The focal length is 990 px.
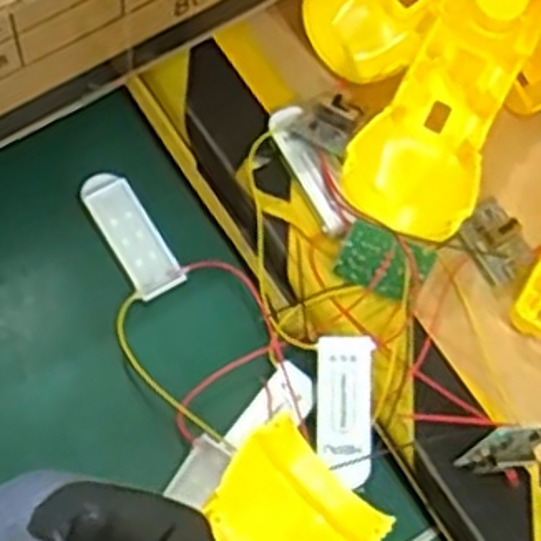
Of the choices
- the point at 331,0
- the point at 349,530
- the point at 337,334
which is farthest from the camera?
the point at 331,0

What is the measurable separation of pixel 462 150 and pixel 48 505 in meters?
0.219

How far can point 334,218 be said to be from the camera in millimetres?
407

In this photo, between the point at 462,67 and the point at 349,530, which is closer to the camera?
the point at 349,530

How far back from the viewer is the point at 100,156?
41.2 centimetres

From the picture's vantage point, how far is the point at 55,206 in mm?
405

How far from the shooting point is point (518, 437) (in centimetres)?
36.1

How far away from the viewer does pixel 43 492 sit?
0.928 ft

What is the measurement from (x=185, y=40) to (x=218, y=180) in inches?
2.30

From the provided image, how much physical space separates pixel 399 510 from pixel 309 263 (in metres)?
0.104

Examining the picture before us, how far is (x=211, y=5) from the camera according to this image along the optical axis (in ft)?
1.278

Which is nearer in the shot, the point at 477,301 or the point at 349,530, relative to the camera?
the point at 349,530

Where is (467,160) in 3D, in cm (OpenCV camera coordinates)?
(7.7, -4.4, 40.0)

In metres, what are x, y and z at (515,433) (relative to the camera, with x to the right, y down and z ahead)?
(0.087, 0.059, 0.360)

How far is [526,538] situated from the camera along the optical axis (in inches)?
14.80

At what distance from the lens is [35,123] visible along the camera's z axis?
1.268 feet

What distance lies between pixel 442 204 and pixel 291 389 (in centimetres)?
9.3

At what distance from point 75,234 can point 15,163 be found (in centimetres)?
4.0

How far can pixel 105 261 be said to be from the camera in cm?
40.0

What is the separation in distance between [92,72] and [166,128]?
0.050 meters

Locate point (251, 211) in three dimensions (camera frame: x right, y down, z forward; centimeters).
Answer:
(-0.8, -2.4, 40.7)

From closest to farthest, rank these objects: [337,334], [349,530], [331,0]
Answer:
1. [349,530]
2. [337,334]
3. [331,0]
